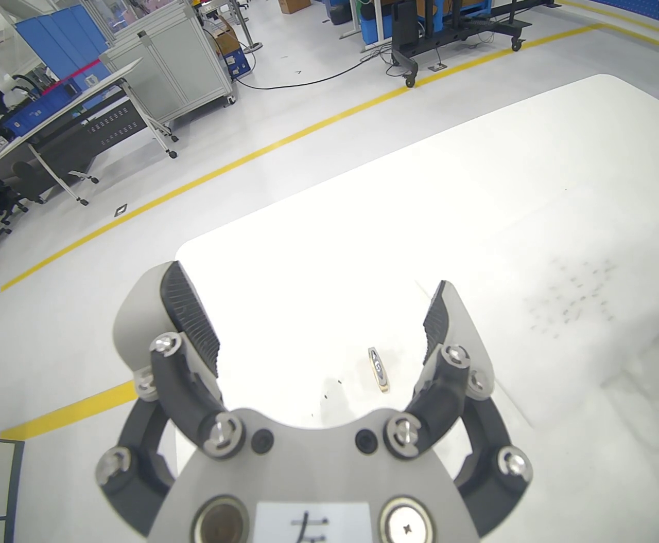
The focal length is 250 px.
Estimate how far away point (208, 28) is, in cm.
245.2
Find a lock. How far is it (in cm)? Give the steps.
Location: (379, 369)
Edges: (371, 347), (386, 392)
Span in the image = √((386 − 371)² + (392 − 347)²) = 47 px
True span ≈ 5.2 cm
Distance from the camera = focal length × true span ÷ span in the image = 250 × 5.2 ÷ 47 = 27.7 cm
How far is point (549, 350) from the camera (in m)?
0.25
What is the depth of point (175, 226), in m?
1.72
